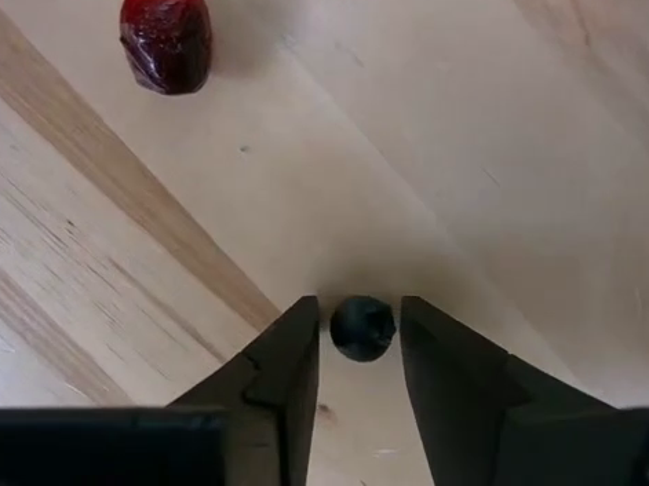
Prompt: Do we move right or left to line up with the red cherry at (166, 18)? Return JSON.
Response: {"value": "left"}

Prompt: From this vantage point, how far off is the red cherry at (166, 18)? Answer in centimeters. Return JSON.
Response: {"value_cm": 8.8}

